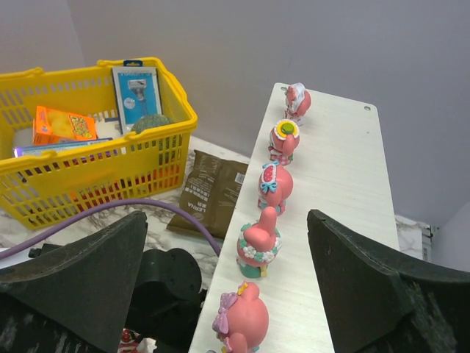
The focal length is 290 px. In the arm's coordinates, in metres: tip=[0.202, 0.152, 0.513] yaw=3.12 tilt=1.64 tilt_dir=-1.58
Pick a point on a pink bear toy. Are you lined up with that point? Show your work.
Pink bear toy: at (240, 323)
Going straight down, the gripper lands at: (211, 319)
Gap right in the picture ~ 0.020 m
Gap up in the picture ~ -0.021 m
Picture right, in the arm's axes = (cos(yaw), sin(yaw)) = (cos(3.12), sin(3.12)) = (-1.000, 0.022)
Picture up, in the arm's axes = (-sin(yaw), cos(yaw)) = (-0.022, -1.000)
Move = gap right * picture right + gap up * picture up = 0.020 * (-1.000, 0.022) + (-0.021) * (-0.022, -1.000) = (-0.020, 0.021) m
Target = tip + move = (0.202, 0.152) + (-0.020, 0.021) = (0.182, 0.173) m
Distance to move = sqrt((-0.020)**2 + 0.021**2) = 0.029 m
Lined up (within 0.02 m)? 0.029 >= 0.02, so no
